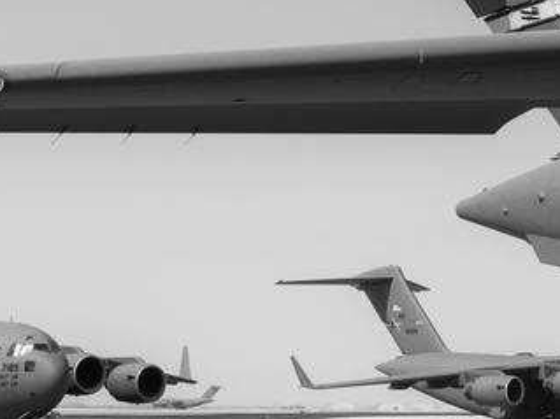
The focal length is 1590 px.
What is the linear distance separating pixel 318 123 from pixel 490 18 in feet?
17.4

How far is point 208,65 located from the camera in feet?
25.2

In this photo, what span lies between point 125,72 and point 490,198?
8148 mm

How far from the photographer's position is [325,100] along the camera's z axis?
8.15 meters

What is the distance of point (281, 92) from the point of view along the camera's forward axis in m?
7.90

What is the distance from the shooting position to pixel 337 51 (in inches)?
304

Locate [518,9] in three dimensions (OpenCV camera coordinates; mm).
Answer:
(2171, -1819, 14541)

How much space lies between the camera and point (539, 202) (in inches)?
585

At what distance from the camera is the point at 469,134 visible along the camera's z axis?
395 inches

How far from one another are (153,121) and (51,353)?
27298mm

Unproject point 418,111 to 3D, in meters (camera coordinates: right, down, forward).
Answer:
(0.83, -0.59, 9.51)

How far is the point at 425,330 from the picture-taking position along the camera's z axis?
5233cm

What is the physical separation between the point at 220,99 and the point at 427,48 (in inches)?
42.2

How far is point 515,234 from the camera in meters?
15.2

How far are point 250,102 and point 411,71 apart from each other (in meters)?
0.87

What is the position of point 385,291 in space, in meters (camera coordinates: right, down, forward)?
(3.55, 2.78, 53.55)

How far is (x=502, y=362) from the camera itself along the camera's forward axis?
4786 cm
